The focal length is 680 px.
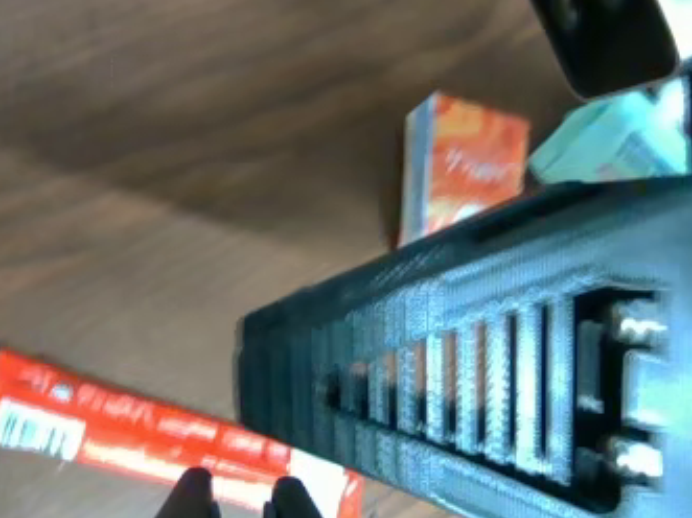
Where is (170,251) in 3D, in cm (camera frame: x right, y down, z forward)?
(-7.5, -0.3, 28.1)

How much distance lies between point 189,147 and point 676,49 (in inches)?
8.33

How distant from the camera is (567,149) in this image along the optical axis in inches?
13.99

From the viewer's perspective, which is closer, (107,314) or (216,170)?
(107,314)

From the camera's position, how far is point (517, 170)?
322 mm

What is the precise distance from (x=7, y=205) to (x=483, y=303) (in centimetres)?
22.1

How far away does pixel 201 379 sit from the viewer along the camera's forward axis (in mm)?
274

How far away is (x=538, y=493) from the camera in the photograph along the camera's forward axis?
11.2 centimetres

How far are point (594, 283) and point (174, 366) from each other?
203 millimetres

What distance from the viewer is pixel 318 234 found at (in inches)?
12.16

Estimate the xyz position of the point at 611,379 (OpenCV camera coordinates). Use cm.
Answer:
(3.9, 1.8, 10.7)

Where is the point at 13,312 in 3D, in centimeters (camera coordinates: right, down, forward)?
(-13.0, 2.1, 25.1)

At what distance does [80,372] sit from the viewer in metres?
0.26

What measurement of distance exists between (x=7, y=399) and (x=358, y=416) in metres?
0.18

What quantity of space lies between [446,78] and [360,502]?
21.0cm

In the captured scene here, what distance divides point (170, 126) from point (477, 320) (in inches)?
8.70

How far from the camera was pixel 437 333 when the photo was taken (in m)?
0.11

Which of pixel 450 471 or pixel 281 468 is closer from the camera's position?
pixel 450 471

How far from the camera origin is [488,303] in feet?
0.35

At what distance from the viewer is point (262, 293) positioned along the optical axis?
29.2cm

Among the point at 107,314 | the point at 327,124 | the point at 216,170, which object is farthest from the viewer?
the point at 327,124

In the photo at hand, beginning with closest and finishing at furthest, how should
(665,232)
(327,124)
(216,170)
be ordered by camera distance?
(665,232) < (216,170) < (327,124)
